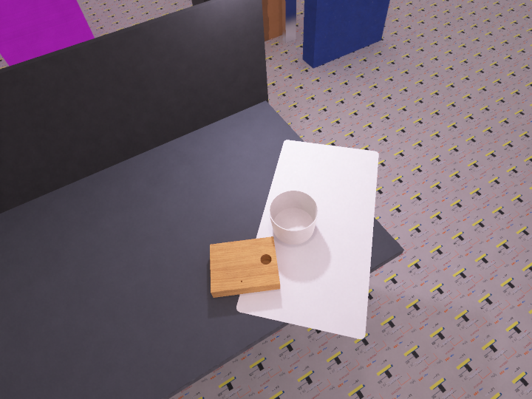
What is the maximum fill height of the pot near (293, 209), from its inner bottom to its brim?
3.2 inches

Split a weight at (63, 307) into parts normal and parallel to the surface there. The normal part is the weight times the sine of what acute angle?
90°

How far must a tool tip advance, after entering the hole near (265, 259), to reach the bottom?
1.3 inches

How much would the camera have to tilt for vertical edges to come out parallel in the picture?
54°

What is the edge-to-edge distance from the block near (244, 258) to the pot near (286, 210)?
0.6 inches

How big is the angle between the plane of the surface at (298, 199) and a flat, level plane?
86°

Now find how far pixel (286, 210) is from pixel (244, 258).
8.4 inches

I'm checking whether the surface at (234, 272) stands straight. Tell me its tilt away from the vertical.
90°

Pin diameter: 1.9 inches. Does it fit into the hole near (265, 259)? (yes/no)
no

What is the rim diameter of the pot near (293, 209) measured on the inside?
5.3 inches

